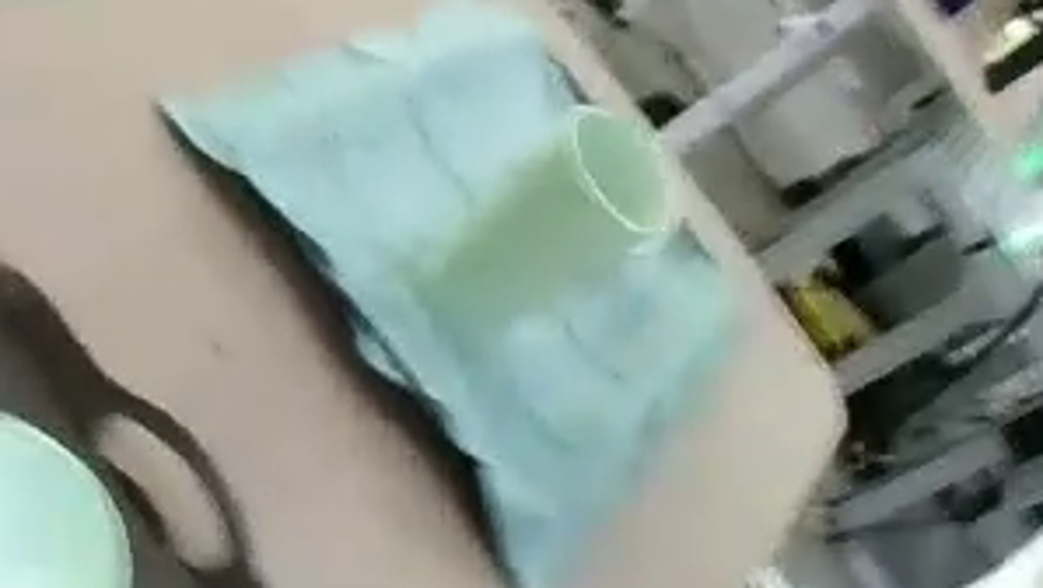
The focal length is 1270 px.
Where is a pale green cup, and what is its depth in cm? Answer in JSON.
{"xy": [586, 204], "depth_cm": 69.8}
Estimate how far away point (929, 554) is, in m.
2.922
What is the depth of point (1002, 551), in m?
3.180
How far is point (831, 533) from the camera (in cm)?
269.2
